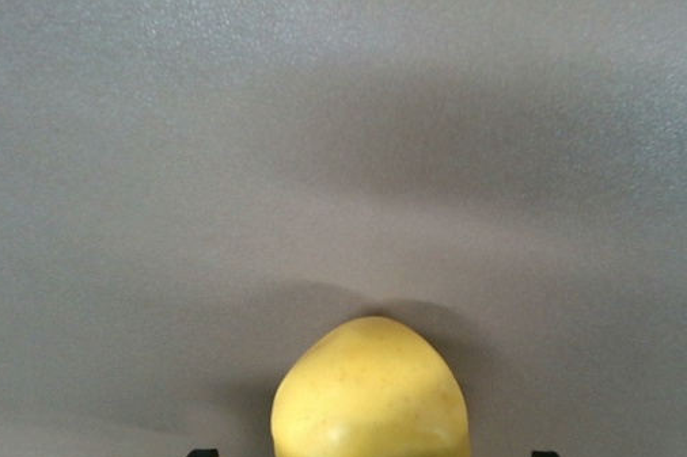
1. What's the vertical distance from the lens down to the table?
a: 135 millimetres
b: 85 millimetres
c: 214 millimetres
a
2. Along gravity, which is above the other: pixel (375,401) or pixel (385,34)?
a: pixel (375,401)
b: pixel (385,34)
a
